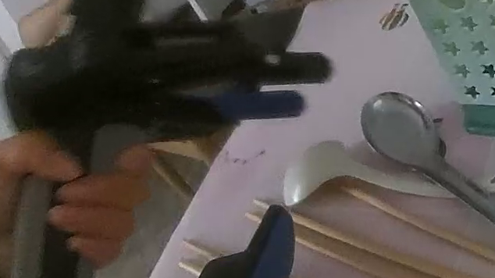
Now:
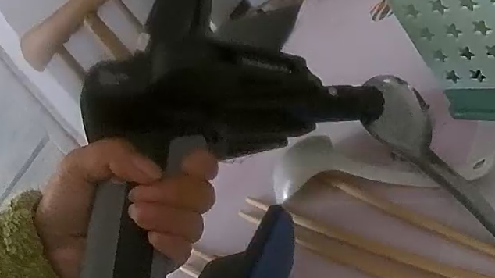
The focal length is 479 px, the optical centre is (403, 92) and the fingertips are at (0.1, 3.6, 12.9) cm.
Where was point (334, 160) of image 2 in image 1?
[349, 166]
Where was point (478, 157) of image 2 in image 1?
out of view
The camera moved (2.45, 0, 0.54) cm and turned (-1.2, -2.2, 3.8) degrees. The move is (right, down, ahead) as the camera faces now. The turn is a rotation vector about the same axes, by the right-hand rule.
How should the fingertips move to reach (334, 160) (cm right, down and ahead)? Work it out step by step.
Match in image 1: (349, 166)
Lens distortion: small
With the camera's turn undone = (349, 166) rotated by (1.2, 2.2, -3.8) degrees = (372, 158)
Parallax in x = 372 - 334 = 38 px
Pixels from centre = 372 - 403 = -31 px
Depth = (focal length * move right - pixels from centre * move ahead) / parallax = (479 * 2.45 - (-31) * 0.54) / 38 = (1173.55 - (-16.74)) / 38 = 1190.29 / 38 = 31.3 cm
Right of the camera = (x - centre x) * depth / focal length = (334 - 403) * 31.3 / 479 = -4.5 cm
Down from the camera = (y - centre y) * depth / focal length = (160 - 92) * 31.3 / 479 = 4.4 cm
From the fingertips = (right, down, depth) - fingertips = (-4.5, 4.4, 31.3) - (0.1, 3.6, 12.9) = (-4.6, 0.8, 18.4) cm
If I closed now, would that point be between the fingertips? no
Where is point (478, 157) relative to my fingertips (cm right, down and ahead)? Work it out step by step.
Match in image 1: out of view, so can't triangulate
Depth by eye ~ 27.7 cm
Right of the camera = (x - centre x) * depth / focal length = (478 - 403) * 27.7 / 479 = 4.3 cm
Down from the camera = (y - centre y) * depth / focal length = (157 - 92) * 27.7 / 479 = 3.8 cm
From the fingertips = (right, down, depth) - fingertips = (4.3, 3.8, 27.7) - (0.1, 3.6, 12.9) = (4.2, 0.2, 14.8) cm
If I closed now, would that point be between the fingertips? no
